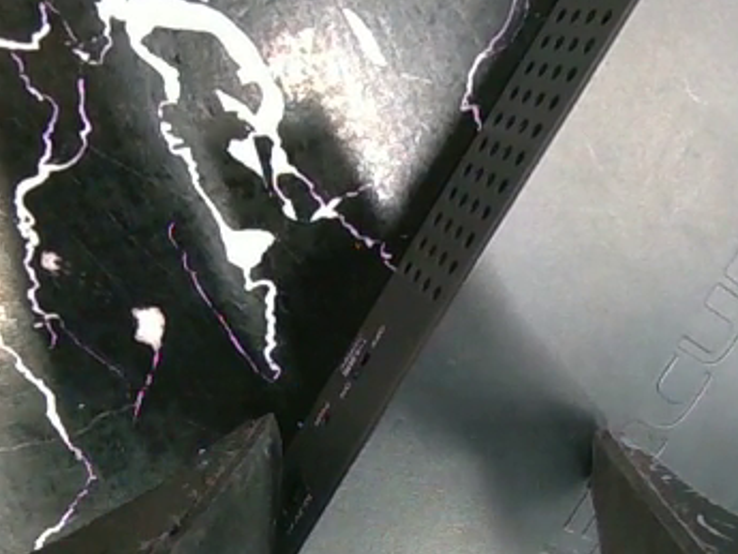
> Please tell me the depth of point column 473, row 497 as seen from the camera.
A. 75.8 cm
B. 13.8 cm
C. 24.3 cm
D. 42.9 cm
B
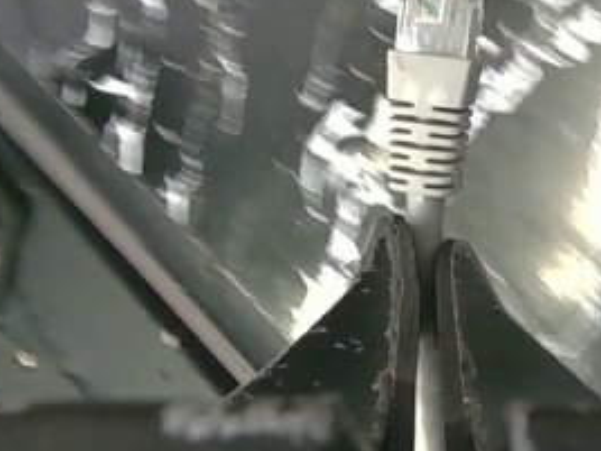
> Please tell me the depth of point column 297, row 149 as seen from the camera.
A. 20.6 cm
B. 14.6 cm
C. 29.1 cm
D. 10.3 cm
C
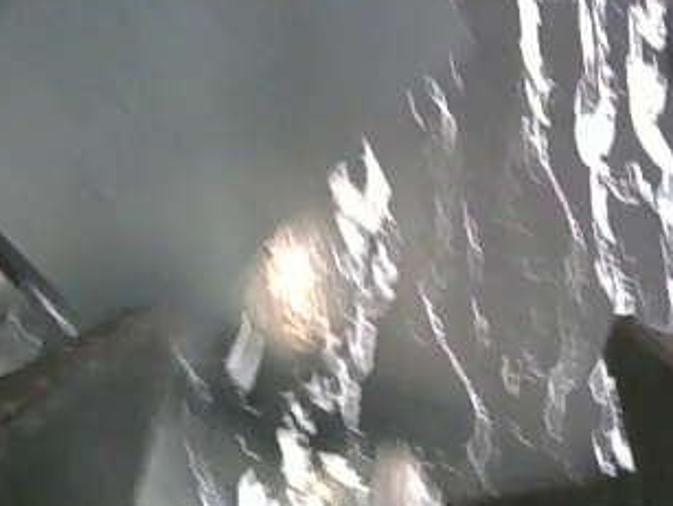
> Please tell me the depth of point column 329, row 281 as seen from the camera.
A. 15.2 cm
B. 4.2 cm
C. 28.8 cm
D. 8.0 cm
C
